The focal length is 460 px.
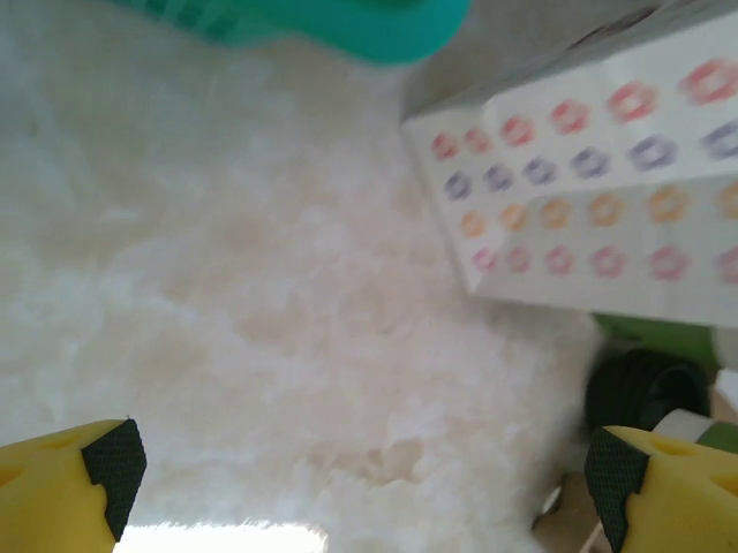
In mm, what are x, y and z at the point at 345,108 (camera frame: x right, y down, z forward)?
(-8, -87, 228)

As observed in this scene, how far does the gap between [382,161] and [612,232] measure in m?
0.12

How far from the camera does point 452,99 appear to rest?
0.810ft

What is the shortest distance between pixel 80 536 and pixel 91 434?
0.053ft

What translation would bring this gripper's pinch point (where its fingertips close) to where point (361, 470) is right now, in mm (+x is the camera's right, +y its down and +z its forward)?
(-1, 70, 154)

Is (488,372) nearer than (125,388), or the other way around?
(125,388)

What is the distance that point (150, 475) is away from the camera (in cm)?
19.2

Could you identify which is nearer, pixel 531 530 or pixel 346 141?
pixel 346 141

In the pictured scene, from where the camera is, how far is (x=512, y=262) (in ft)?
0.79

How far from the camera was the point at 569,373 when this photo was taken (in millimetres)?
338

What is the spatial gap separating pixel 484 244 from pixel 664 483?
0.19 meters

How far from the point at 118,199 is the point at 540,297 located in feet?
0.66

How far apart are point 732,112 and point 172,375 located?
0.22 meters

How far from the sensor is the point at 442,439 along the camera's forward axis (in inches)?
10.89

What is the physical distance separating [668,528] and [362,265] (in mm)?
181

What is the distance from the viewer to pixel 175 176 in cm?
19.0

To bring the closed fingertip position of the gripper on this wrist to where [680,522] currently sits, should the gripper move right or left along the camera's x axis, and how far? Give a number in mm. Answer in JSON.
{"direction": "right", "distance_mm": 48}

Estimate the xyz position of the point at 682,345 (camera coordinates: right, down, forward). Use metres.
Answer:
(0.195, 0.039, 0.273)

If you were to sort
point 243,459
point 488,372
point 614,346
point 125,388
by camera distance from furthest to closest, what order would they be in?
1. point 614,346
2. point 488,372
3. point 243,459
4. point 125,388

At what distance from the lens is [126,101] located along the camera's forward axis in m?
0.18

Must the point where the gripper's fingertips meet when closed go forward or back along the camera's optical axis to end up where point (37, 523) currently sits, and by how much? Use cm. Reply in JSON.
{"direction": "back", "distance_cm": 2.7}

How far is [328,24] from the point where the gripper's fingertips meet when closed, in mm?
97

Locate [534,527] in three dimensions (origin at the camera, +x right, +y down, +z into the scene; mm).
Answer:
(126, 179, 326)

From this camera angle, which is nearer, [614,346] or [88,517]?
[88,517]

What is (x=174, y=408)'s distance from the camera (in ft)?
0.64

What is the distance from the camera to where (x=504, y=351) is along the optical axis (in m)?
0.30

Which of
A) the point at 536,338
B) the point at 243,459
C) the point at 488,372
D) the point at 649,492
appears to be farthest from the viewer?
the point at 536,338
